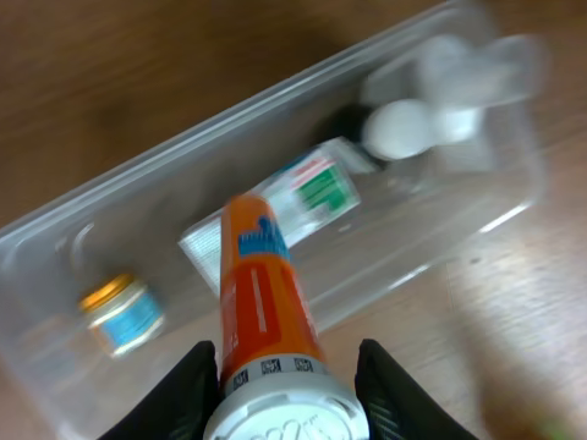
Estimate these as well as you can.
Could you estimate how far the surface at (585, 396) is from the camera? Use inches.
15.7
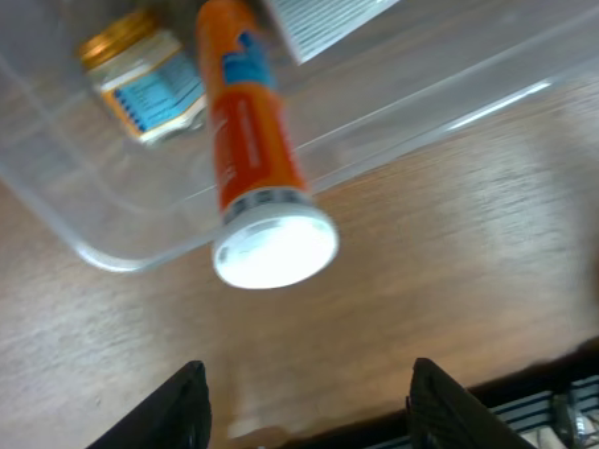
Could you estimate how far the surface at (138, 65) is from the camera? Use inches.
7.0
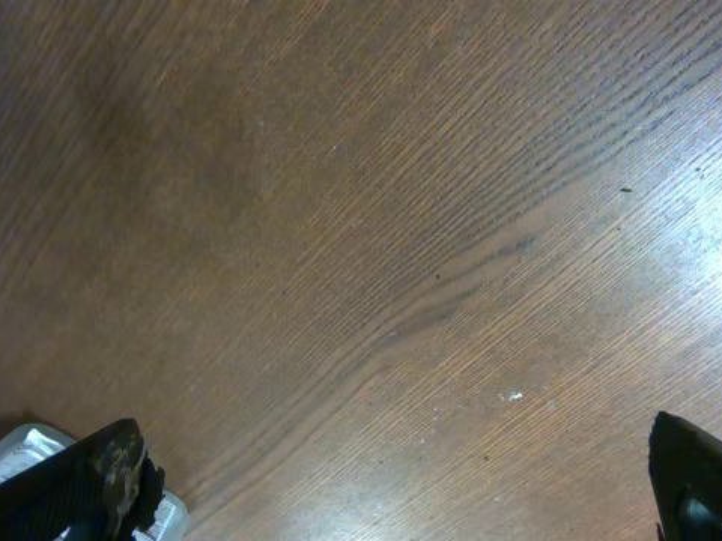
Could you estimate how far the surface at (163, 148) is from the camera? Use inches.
8.8
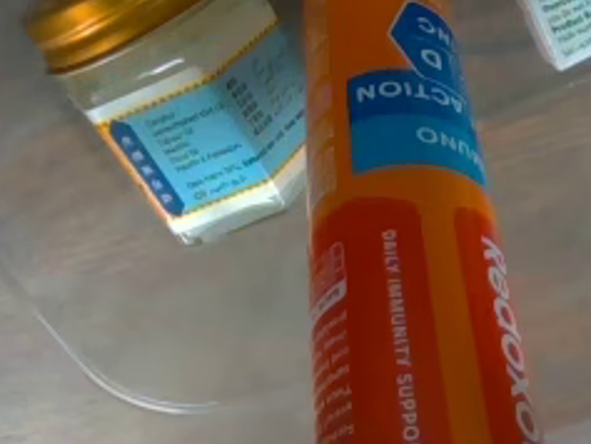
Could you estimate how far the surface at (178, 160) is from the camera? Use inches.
6.1
